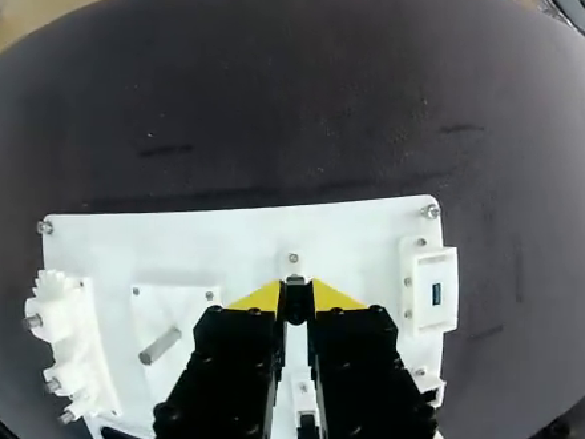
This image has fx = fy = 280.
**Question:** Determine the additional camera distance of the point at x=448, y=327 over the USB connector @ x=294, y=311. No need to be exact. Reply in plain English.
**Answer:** Estimated 4 cm.

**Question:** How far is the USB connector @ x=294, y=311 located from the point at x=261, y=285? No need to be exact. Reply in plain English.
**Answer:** Estimated: 6 cm.

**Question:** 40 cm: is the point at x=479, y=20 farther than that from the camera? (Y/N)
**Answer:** N

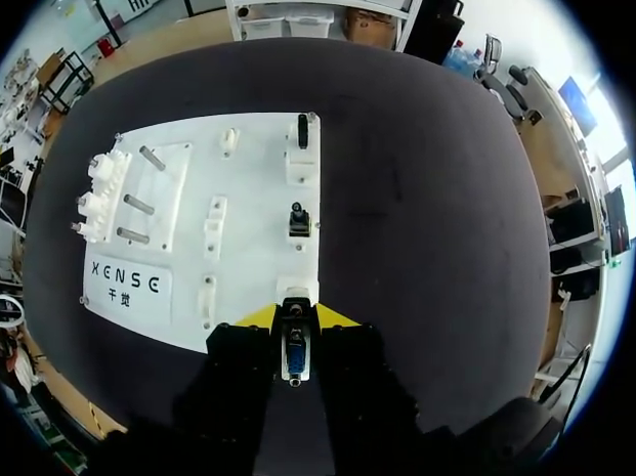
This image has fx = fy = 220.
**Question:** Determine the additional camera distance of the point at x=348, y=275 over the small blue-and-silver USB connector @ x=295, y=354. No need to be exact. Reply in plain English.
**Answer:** Estimated 9 cm.

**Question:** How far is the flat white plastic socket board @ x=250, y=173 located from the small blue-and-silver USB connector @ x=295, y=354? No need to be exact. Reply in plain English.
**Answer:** Estimated: 16 cm.

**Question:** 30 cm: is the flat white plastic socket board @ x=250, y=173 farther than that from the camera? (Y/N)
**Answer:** N

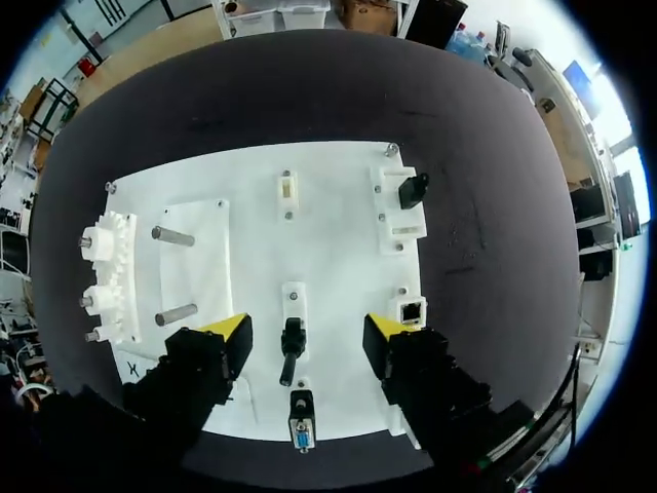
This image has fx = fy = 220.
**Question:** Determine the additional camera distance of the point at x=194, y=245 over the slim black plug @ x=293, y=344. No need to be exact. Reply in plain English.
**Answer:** Estimated 4 cm.

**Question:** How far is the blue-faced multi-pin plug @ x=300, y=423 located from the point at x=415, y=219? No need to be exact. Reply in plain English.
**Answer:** Estimated: 15 cm.

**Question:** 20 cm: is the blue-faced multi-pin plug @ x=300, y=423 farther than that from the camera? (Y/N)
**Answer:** N

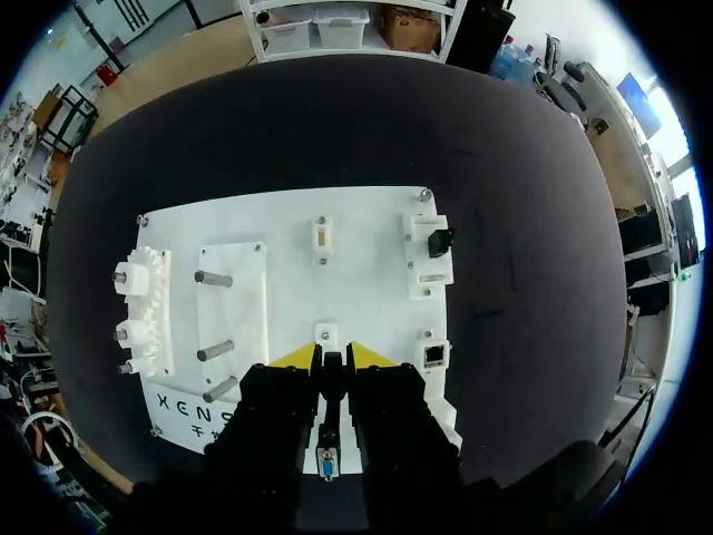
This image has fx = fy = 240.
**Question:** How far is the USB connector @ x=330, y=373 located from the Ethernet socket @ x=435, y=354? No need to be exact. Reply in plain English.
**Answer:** Estimated: 9 cm.

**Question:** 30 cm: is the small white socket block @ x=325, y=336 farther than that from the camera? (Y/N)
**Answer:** N

